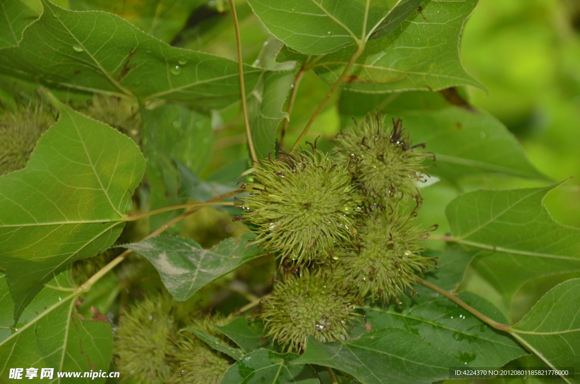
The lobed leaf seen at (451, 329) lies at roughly 5.8 in from the camera.
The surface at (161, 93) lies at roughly 6.3 in from the camera.
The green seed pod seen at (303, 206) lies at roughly 5.1 in from the camera.
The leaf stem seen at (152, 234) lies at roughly 6.0 in from the camera.
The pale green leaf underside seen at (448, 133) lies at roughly 7.5 in from the camera.
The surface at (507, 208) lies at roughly 6.2 in from the camera.
